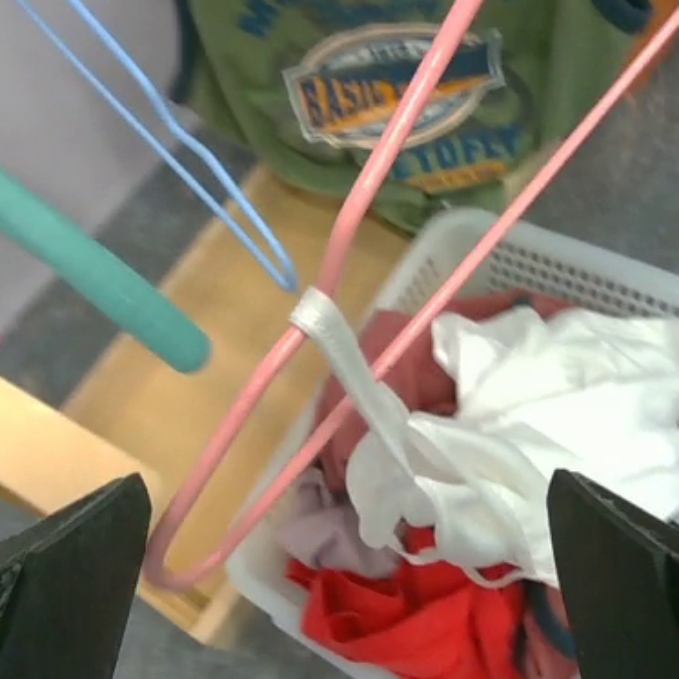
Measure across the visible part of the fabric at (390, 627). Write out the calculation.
Physical size ~ 13.4 cm
Edge pixels: (303, 625), (516, 630)
Size in the image = sqrt((516 - 303)**2 + (630 - 625)**2) = 213 px
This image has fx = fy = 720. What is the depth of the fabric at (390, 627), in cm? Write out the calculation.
Depth = focal length * physical size / size in the image = 720 * 13.4 / 213 = 45.3 cm
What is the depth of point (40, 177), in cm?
71.1
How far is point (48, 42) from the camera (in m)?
0.649
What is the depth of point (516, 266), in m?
0.580
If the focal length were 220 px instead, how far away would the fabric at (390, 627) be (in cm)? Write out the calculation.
Depth = focal length * physical size / size in the image = 220 * 13.4 / 213 = 13.8 cm
